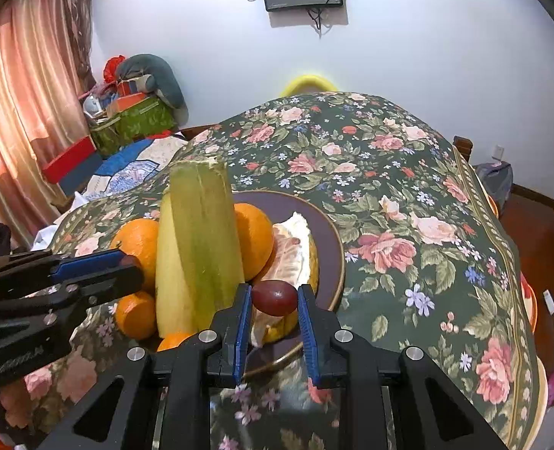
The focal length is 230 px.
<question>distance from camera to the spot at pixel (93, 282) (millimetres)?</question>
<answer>I'd say 98 mm.</answer>
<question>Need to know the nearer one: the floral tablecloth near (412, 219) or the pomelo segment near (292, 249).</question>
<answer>The closer one is the pomelo segment.</answer>
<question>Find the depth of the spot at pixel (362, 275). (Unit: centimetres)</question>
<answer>Its depth is about 17.4 cm.</answer>
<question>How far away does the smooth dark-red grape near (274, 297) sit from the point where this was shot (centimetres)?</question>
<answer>The smooth dark-red grape near (274, 297) sits about 11.4 cm away.</answer>
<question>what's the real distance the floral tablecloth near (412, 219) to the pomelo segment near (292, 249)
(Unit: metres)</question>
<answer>It comes to 0.154 m.</answer>
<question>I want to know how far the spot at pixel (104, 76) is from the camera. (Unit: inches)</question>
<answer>Its depth is about 49.9 in.</answer>
